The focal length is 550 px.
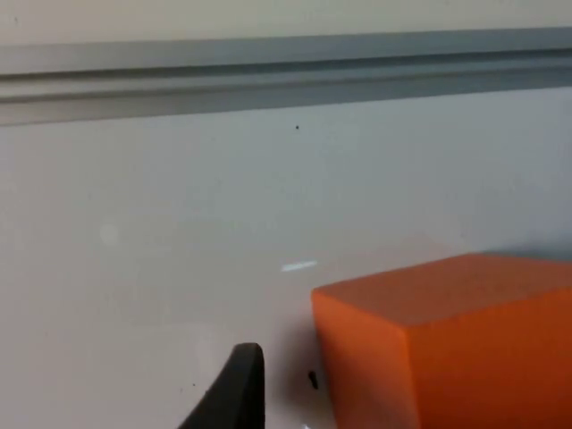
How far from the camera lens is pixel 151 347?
13.6 centimetres

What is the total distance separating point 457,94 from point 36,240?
0.388 ft

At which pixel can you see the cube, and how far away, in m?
(448, 339), 0.095 m

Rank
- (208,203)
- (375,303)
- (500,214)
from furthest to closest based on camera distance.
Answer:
(500,214) > (208,203) > (375,303)

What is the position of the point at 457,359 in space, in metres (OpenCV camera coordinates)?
(0.029, 0.023, 0.096)

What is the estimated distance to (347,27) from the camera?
15.0cm

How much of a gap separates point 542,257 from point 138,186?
11.9cm

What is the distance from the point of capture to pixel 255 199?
0.466ft

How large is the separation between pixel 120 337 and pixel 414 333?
0.244 feet

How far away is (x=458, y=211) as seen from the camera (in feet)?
0.52

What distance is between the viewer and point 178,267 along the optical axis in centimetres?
13.7

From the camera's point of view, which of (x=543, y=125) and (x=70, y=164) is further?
(x=543, y=125)

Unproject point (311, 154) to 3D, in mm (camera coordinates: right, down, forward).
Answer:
(6, -19, 146)

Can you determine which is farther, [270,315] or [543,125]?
[543,125]

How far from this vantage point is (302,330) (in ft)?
0.48

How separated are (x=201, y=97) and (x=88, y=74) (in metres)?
0.03

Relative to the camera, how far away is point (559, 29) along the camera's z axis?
0.551 feet

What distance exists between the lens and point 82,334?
13.1 cm
